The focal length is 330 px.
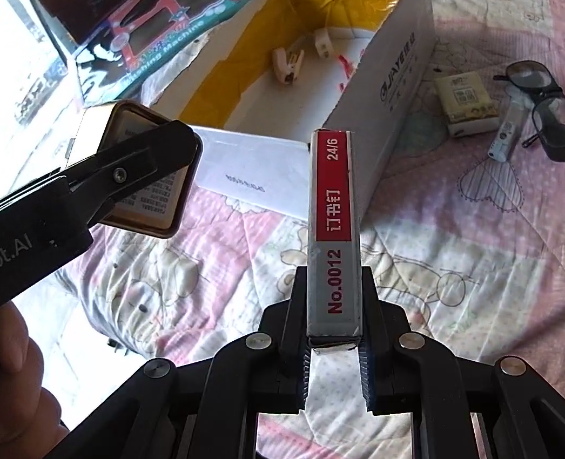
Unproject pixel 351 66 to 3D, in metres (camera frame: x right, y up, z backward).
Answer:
(0.090, 0.220, -0.406)

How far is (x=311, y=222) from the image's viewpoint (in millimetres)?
97

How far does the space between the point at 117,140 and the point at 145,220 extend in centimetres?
3.4

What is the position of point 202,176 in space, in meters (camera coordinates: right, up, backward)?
(-0.092, 0.059, -0.369)

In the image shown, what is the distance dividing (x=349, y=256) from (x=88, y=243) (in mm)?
70

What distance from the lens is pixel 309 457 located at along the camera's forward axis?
0.714 ft

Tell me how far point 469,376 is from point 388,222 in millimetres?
229

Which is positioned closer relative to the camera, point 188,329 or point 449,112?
point 449,112

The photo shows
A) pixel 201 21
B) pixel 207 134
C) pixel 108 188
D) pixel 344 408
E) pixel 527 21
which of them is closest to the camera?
pixel 108 188

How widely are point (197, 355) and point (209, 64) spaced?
32.9cm

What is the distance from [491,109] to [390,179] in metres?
0.127

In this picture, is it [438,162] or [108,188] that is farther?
[438,162]

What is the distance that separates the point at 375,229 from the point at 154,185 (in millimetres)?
213

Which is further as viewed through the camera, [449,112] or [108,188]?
[449,112]

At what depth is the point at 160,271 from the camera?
14.40 inches

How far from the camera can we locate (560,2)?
12.04 inches

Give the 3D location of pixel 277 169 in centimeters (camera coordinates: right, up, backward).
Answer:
(-0.4, 4.6, -25.1)

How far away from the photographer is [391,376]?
73mm

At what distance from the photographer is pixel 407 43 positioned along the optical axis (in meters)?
0.276

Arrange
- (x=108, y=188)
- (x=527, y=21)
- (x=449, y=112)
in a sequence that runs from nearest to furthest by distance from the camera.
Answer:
(x=108, y=188) → (x=449, y=112) → (x=527, y=21)

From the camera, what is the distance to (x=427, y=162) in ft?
0.967

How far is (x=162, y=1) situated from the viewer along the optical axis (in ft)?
1.987

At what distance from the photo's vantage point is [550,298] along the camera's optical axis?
192 millimetres
